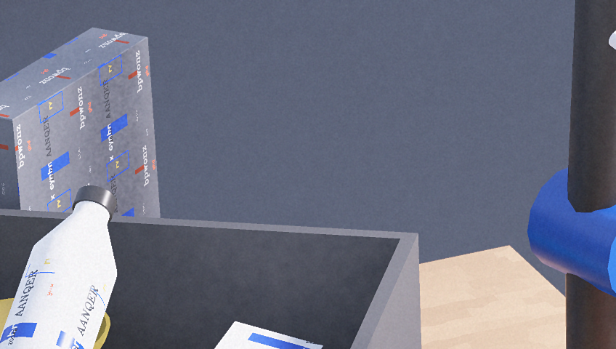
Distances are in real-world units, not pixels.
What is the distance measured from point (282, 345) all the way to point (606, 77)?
0.322 meters

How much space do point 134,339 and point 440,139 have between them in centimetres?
223.7

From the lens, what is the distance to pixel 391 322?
6.723 feet

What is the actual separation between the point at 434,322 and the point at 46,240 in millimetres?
536

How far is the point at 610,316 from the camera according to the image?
2.249 meters

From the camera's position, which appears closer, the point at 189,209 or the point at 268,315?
the point at 268,315

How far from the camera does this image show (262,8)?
496.7 cm

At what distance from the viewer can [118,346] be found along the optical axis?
221.6cm

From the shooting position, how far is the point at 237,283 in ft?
7.119

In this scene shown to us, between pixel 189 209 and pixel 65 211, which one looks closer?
pixel 65 211

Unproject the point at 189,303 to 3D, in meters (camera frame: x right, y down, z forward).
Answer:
(-0.090, 0.098, 2.187)

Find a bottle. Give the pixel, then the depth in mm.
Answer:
[66,280], 2014 mm

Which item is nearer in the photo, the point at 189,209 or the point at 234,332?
the point at 234,332

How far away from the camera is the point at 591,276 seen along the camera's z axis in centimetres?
222.4

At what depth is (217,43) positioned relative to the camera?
4.825 meters

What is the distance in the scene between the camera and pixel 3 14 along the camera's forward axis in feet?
16.388

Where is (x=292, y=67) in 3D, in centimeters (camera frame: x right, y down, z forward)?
(-2.6, -17.4, 470.9)

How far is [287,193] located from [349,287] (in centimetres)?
210.8
